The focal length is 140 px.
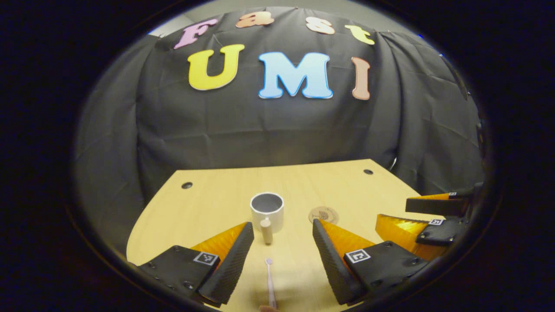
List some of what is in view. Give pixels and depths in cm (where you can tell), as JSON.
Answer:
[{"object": "round brown coaster", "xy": [323, 214], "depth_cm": 37.4}, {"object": "thin pale toothbrush", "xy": [269, 284]}, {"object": "light wood desktop", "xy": [204, 208], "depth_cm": 39.1}, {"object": "white cup", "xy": [266, 207], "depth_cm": 36.1}]

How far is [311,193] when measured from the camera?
491 mm

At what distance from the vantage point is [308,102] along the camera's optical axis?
541mm

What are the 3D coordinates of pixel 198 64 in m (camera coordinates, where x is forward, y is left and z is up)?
(0.409, 0.364, 0.484)

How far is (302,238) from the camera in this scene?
0.960 ft

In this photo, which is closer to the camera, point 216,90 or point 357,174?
point 216,90

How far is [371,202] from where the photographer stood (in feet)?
1.29

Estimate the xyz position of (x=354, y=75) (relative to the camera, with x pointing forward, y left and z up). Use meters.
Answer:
(0.483, -0.381, 0.463)

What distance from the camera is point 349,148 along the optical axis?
26.19 inches

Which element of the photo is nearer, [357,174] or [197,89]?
[197,89]

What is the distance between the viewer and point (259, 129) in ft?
1.91

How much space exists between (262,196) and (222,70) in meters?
0.59

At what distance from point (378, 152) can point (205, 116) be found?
3.059 ft

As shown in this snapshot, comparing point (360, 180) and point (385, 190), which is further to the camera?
point (360, 180)

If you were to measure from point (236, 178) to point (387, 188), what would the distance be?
0.68 m

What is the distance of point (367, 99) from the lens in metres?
0.53

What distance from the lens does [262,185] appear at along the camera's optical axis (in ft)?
1.76

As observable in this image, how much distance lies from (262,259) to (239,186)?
0.35 meters
